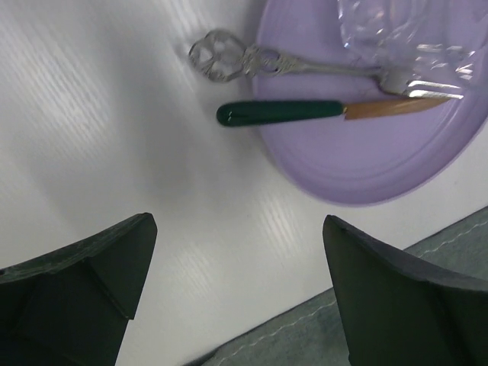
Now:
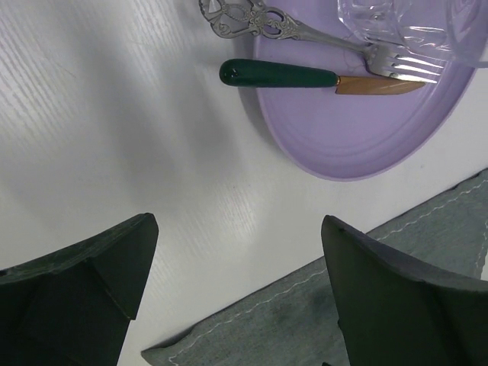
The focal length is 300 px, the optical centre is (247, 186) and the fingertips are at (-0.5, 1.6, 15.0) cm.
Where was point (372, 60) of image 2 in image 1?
[384, 81]
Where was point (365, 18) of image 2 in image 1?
[372, 41]
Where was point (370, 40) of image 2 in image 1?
[379, 61]
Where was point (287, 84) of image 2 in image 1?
[289, 119]
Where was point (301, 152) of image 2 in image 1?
[313, 180]
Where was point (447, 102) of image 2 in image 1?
[477, 117]
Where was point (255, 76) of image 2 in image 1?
[254, 115]
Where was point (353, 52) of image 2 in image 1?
[362, 77]
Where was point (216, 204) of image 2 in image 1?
[230, 231]
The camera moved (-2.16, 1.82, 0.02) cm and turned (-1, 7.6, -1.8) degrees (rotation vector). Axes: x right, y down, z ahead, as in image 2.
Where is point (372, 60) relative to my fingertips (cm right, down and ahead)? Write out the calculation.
In image 1: (384, 81)
Lens distortion: small
With the camera's turn undone = (384, 81) rotated by (1, -7.6, 1.8) degrees = (342, 84)
Parallax in x = 342 − 372 = -30 px
Pixels from centre = 342 − 247 = 95 px
Depth = (focal length × move right − pixels from centre × move ahead) ÷ parallax = (300 × (-2.16) − 95 × 0.02) ÷ (-30) = (-648 − 1.9) ÷ (-30) = -649.9 ÷ (-30) = 21.7 cm
Right of the camera ≈ 9.2 cm
Down from the camera ≈ -9.2 cm
Offset = (right, down, depth) − fingertips = (9.2, -9.2, 21.7) − (-0.5, 1.6, 15.0) = (9.7, -10.8, 6.7) cm
Would closing now pinch that exact spot? no
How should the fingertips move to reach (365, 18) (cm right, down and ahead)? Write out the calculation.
In image 1: (372, 41)
Lens distortion: small
With the camera's turn undone = (372, 41) rotated by (1, -7.6, 1.8) degrees = (333, 45)
Parallax in x = 333 − 365 = -32 px
Pixels from centre = 333 − 247 = 86 px
Depth = (focal length × move right − pixels from centre × move ahead) ÷ parallax = (300 × (-2.16) − 86 × 0.02) ÷ (-32) = (-648 − 1.72) ÷ (-32) = -649.72 ÷ (-32) = 20.3 cm
Right of the camera ≈ 8.1 cm
Down from the camera ≈ -11.5 cm
Offset = (right, down, depth) − fingertips = (8.1, -11.5, 20.3) − (-0.5, 1.6, 15.0) = (8.6, -13.1, 5.3) cm
Would closing now pinch that exact spot? no
